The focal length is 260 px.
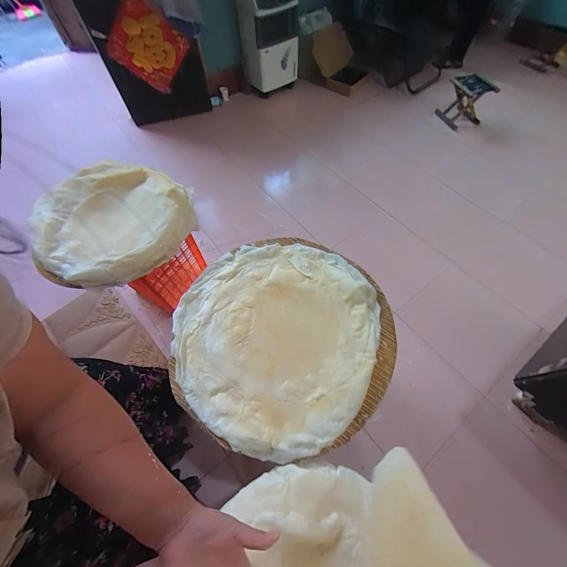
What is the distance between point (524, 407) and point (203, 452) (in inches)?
50.80

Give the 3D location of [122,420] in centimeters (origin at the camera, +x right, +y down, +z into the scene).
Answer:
(-21.0, 17.8, 33.8)

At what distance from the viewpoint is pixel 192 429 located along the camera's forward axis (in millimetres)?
1031

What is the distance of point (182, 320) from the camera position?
30.46 inches

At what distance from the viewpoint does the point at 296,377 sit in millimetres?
690

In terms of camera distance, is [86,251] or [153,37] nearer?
[86,251]

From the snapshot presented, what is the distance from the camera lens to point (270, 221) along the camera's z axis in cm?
161.0

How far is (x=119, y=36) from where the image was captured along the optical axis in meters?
1.50

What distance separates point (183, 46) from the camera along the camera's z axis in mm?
1609

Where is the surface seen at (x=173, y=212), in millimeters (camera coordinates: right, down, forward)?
(-359, -233, 848)

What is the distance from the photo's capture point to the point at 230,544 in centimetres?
32.5

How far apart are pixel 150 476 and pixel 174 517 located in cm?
5.7

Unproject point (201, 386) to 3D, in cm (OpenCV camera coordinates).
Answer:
(-21.8, 27.3, 68.8)

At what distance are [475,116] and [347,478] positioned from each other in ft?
8.10

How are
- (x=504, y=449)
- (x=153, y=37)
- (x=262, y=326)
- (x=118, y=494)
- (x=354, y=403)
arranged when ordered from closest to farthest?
(x=118, y=494) → (x=354, y=403) → (x=262, y=326) → (x=504, y=449) → (x=153, y=37)

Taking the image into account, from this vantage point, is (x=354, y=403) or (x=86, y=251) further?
(x=86, y=251)

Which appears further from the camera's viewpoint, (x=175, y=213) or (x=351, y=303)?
(x=175, y=213)

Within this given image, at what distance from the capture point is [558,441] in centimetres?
100.6

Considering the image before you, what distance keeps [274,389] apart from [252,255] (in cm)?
42.6

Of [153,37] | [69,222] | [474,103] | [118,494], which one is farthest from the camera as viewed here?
[474,103]

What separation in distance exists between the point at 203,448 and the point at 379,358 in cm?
77.9

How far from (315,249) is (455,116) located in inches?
75.10

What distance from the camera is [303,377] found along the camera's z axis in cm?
69.0
